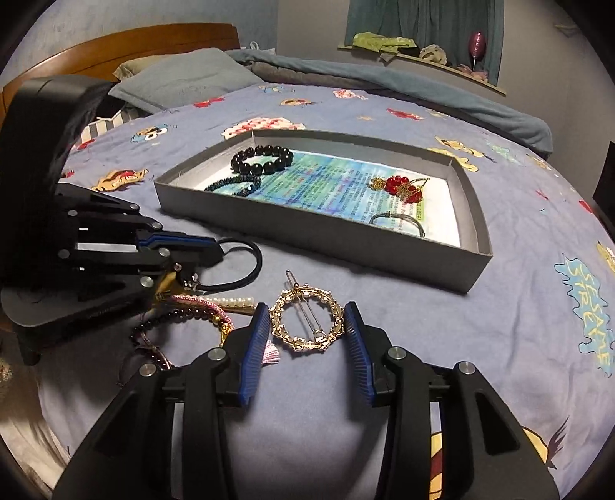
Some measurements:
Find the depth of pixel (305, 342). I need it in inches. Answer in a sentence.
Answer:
The distance between the lens and pixel (305, 342) is 4.5 inches.
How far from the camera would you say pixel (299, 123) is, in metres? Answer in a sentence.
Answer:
Pixel (299, 123) sits 0.440 metres from the camera.
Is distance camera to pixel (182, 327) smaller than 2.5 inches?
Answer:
No.
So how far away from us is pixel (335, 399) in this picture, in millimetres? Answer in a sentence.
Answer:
The range from the camera to pixel (335, 399) is 94 millimetres.
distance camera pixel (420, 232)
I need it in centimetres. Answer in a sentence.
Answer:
The camera sees pixel (420, 232) at a depth of 18.2 centimetres.
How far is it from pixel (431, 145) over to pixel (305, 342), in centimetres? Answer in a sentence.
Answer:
The estimated distance from pixel (305, 342) to pixel (431, 145) is 44.6 centimetres.
